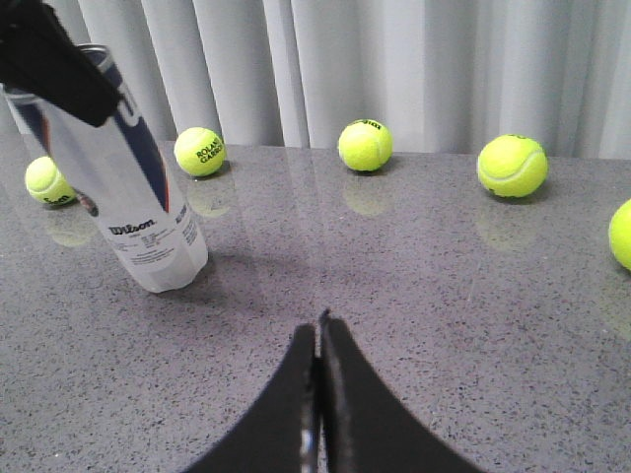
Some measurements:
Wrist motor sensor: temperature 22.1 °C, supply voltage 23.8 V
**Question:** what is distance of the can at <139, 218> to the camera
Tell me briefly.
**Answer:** Maybe 39.5 cm.

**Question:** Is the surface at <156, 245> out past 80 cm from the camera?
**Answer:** no

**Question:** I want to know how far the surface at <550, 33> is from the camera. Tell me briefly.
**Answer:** The camera is 54.7 cm from the surface at <550, 33>.

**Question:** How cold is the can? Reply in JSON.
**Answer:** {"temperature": null, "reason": "can't tell from a photo"}

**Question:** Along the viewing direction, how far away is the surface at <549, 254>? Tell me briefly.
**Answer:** Looks like 43.2 cm.

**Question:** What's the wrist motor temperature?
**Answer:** 22.1 °C

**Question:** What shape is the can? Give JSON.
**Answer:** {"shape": "cylinder"}

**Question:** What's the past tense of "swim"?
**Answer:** Swam

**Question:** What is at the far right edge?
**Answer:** It is a yellow-green tennis ball.

